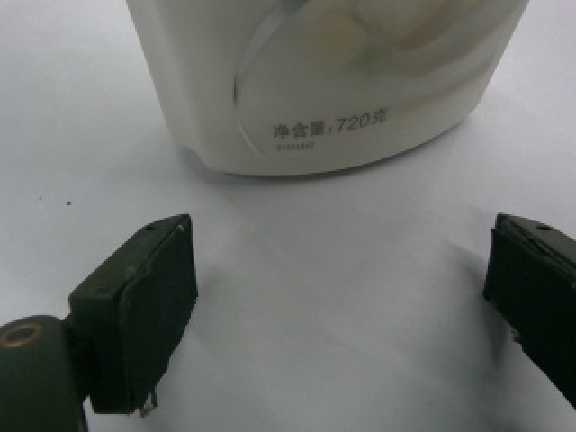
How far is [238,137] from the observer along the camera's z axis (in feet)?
0.320

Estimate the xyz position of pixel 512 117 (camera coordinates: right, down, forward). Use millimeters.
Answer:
(75, -33, 127)

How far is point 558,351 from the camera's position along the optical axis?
0.066 m

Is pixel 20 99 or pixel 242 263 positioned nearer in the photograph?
pixel 242 263

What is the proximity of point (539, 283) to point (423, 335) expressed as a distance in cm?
3.4

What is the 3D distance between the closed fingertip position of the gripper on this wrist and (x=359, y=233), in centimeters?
0.6

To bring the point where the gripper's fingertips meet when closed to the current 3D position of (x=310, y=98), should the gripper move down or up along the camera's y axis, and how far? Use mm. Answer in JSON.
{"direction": "up", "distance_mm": 33}

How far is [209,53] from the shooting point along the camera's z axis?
7.8 centimetres

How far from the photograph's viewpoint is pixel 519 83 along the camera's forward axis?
0.134 m

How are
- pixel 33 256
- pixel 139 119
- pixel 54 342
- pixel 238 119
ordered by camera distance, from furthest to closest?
pixel 139 119
pixel 33 256
pixel 238 119
pixel 54 342

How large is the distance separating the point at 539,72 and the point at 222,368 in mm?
144

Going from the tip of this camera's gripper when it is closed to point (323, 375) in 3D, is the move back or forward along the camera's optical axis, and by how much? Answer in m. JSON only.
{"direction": "back", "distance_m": 0.018}

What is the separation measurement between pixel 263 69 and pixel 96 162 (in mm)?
73

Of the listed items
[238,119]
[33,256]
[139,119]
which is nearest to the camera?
[238,119]

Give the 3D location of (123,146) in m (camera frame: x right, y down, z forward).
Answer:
(-0.053, -0.022, 0.129)

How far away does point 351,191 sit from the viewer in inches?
4.61

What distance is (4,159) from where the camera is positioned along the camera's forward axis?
0.424 feet

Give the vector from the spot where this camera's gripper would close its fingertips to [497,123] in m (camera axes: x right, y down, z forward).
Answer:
(0.055, -0.037, 0.014)

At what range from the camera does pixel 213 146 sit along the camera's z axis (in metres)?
0.102

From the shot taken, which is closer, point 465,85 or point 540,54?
point 465,85

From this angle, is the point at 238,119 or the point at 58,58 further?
the point at 58,58

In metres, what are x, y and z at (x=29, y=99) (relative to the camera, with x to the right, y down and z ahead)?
(-0.091, -0.041, 0.141)

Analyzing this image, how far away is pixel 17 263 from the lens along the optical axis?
112 millimetres

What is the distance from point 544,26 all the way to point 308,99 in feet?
0.398

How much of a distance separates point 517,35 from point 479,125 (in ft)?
0.164

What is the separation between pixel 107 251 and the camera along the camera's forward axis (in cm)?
11.2

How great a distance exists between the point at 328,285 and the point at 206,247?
0.036m
